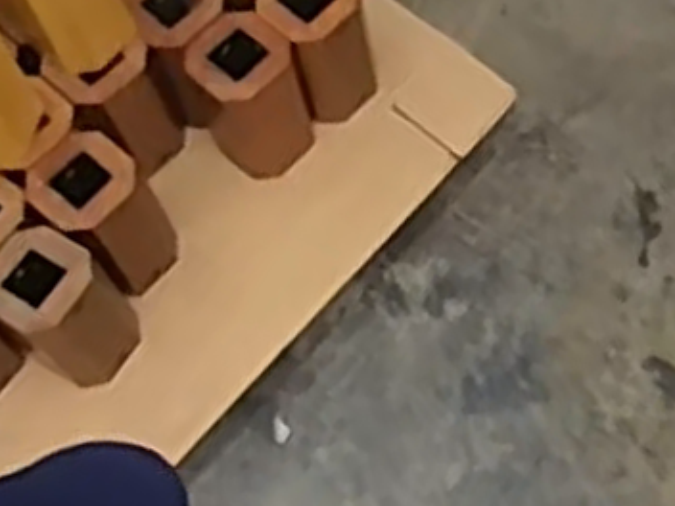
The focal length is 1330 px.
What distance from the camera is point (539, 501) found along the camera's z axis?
4.820ft

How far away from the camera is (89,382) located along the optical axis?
1.53 meters

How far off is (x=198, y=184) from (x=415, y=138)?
0.26m

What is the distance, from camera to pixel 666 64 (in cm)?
169.2

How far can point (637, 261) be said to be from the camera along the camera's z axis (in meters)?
1.58

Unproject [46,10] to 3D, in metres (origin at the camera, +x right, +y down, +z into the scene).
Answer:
(-0.287, -0.241, 1.365)

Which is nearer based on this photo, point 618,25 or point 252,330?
point 252,330

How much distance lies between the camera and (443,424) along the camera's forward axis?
5.047 feet

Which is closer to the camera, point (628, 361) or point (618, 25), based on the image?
point (628, 361)

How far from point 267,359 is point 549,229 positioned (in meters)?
0.38

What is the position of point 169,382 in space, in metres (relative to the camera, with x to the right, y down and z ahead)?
(-0.186, 0.145, 1.514)

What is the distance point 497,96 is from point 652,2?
321mm

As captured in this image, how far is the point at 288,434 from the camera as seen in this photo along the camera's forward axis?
1580 mm

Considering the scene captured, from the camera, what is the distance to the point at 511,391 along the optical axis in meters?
1.55

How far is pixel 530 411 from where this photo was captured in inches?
60.36

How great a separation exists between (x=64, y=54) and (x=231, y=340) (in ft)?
1.18

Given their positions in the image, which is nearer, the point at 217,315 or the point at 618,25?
the point at 217,315

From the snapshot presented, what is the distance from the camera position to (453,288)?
5.294ft

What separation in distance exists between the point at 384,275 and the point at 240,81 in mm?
327

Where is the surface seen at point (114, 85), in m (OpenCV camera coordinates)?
(-0.240, -0.182, 1.480)

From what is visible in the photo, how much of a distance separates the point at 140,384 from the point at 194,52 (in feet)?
1.23
